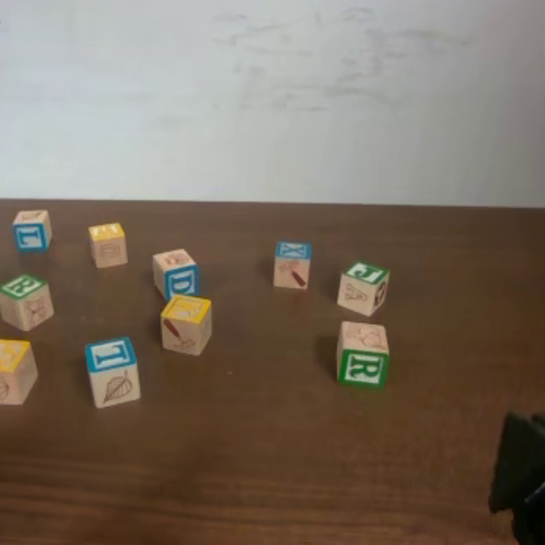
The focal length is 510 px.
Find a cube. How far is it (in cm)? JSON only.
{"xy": [111, 358], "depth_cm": 33.0}
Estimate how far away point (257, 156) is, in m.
0.604
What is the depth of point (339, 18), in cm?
52.7
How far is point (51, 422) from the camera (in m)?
0.323
